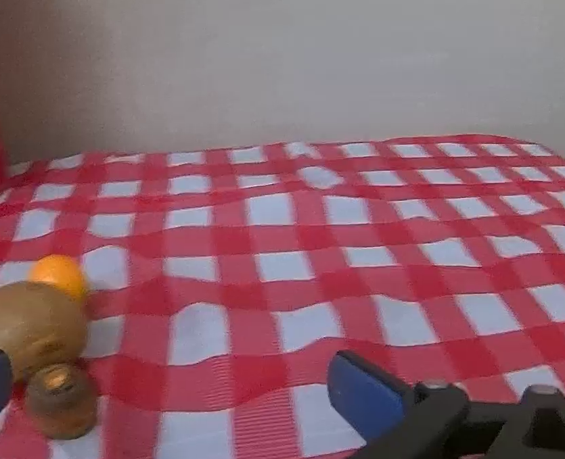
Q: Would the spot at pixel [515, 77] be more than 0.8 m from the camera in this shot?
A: no
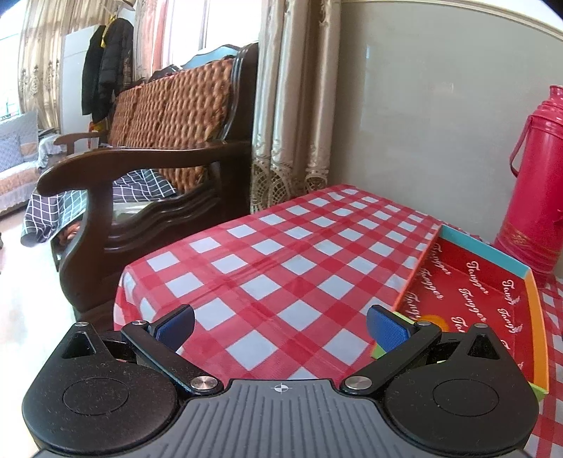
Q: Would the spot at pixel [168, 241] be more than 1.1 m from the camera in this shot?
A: no
